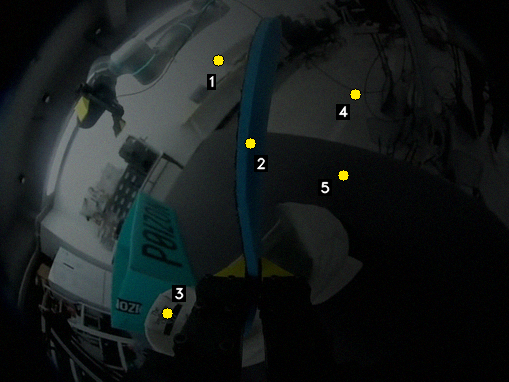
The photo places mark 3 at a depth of eleven centimetres.
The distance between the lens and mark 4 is one hundred thirty-one centimetres.
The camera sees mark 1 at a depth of two hundred thirty-six centimetres.
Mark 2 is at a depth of seven centimetres.
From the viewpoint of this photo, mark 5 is twenty-three centimetres away.
